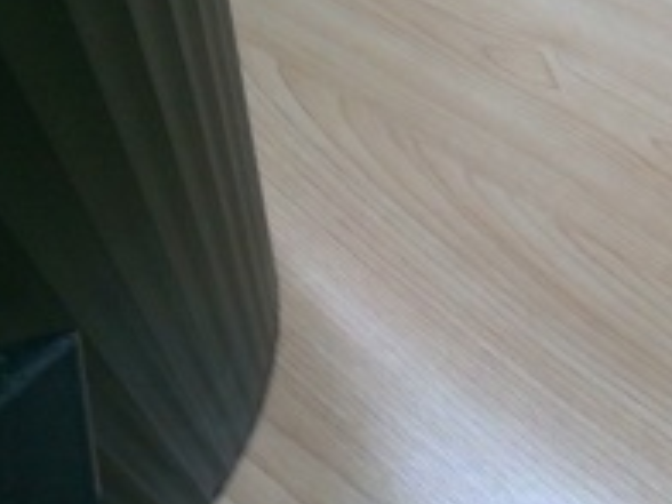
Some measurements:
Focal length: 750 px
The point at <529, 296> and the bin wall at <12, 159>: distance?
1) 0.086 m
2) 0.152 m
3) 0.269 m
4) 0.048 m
2) 0.152 m
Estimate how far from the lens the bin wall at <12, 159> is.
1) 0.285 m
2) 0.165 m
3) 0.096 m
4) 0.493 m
3) 0.096 m
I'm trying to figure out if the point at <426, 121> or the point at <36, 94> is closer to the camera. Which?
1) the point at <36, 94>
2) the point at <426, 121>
1) the point at <36, 94>
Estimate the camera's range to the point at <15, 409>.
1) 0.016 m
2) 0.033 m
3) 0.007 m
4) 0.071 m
4) 0.071 m
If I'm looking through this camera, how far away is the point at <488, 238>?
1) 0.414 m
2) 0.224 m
2) 0.224 m
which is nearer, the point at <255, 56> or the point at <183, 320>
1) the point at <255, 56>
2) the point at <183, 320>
2) the point at <183, 320>
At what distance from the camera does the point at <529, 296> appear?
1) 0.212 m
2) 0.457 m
1) 0.212 m
